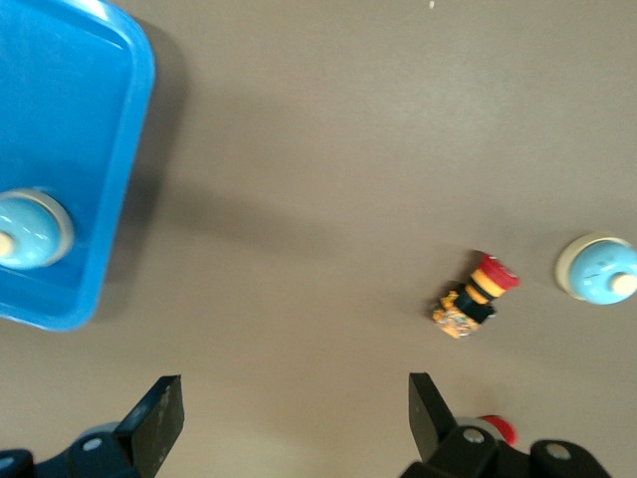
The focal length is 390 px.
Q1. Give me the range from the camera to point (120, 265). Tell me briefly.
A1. It's about 13.5 inches away.

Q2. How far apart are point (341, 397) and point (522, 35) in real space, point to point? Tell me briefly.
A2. Close to 14.4 inches.

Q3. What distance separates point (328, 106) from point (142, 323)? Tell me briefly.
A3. It comes to 10.3 inches.

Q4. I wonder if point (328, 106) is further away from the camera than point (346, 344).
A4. no

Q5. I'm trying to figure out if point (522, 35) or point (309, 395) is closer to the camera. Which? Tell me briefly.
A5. Point (522, 35) is nearer the lens.

